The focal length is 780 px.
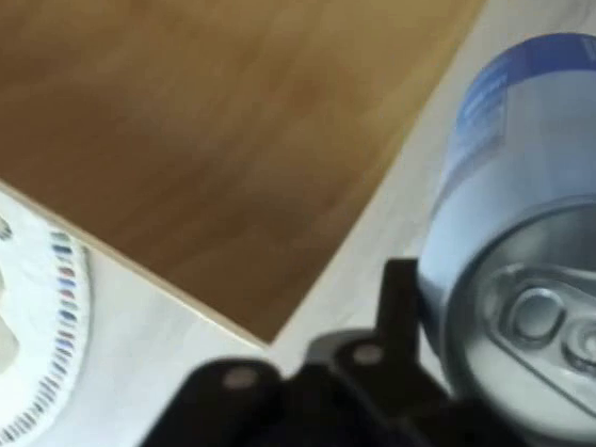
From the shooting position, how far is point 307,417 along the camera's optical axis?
0.379ft

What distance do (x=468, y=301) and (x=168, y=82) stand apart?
0.423 metres

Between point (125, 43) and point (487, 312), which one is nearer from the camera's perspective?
point (487, 312)

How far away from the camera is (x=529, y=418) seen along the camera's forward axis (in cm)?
14.7

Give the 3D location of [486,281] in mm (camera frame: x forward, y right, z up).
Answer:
(139, 34, -11)

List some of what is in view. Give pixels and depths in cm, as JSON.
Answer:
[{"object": "can", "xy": [582, 139], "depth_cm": 14.1}]

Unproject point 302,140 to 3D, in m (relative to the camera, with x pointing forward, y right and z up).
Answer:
(0.526, 0.004, 0.056)

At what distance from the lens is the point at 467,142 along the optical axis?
6.59 inches

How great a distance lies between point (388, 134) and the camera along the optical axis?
500mm

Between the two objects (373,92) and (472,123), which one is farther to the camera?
(373,92)

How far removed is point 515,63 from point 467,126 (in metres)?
0.021

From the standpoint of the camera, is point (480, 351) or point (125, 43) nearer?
point (480, 351)

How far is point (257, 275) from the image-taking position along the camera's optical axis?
50.1cm

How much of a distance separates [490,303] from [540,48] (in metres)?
0.072

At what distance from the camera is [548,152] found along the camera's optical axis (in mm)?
141

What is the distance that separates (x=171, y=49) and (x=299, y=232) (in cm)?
14.3

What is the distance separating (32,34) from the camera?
1.783ft

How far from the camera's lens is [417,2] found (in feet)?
1.465
